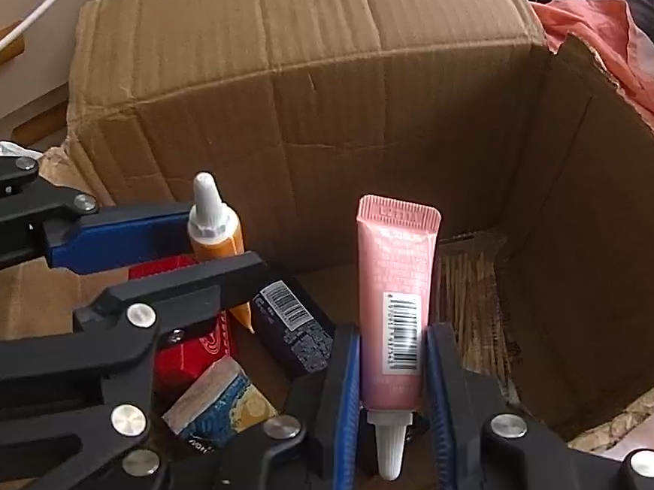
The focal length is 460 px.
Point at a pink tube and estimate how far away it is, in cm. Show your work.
Pixel: (397, 233)
Edge pixels: (375, 432), (400, 200)
Apparent size = √((400 − 375)² + (432 − 200)²) = 233 px
Real size ≈ 6.5 cm
Depth = focal length × real size ÷ apparent size = 460 × 6.5 ÷ 233 = 12.8 cm
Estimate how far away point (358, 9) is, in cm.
19.5
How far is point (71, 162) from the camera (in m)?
0.171
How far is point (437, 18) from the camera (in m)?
0.200
